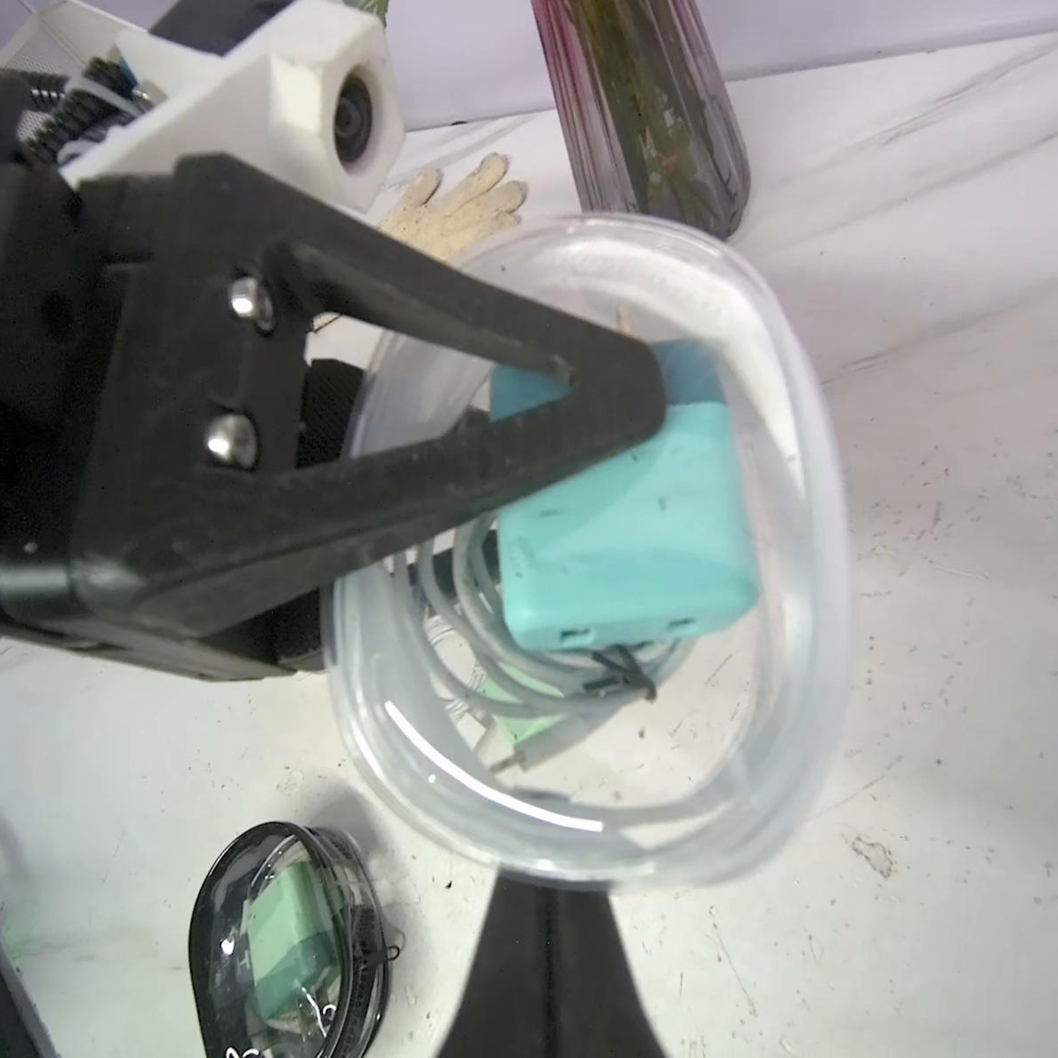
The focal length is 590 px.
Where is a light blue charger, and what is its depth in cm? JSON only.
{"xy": [626, 548], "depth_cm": 9.4}
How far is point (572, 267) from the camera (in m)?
0.12
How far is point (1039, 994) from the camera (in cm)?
18.6
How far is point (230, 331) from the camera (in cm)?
8.2
